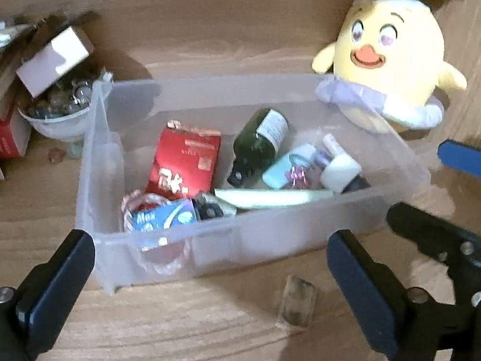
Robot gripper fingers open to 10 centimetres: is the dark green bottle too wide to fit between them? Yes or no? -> no
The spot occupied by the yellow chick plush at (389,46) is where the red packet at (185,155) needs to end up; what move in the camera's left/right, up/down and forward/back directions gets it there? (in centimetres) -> right: 22.2 / up: 12.0 / forward: 0.9
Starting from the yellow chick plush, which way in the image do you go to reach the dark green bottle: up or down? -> down
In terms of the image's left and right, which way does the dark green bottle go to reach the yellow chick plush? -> right
